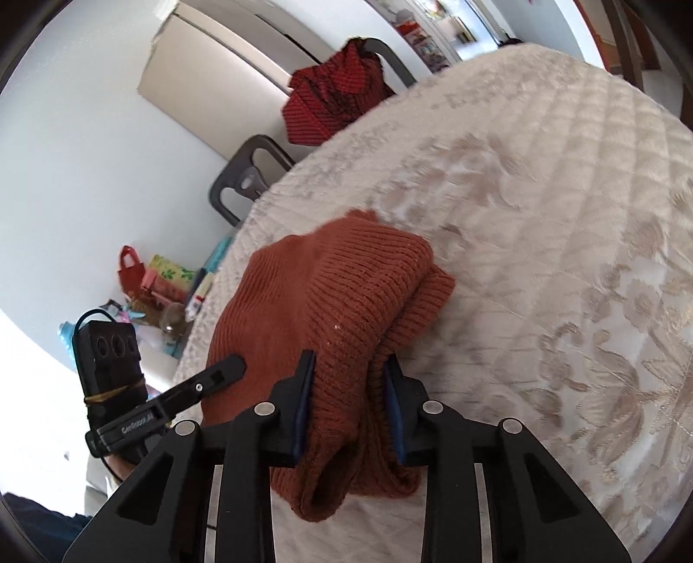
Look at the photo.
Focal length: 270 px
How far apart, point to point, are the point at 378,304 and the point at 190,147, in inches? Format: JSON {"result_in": 53.9}
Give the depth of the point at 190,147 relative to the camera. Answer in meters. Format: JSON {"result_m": 1.002}
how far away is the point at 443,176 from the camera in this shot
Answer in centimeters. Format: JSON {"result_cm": 18.8}
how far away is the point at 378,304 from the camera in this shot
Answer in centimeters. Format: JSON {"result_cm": 10.3}
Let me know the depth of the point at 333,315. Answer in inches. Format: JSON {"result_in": 4.2}
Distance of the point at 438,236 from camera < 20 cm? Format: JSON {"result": true}
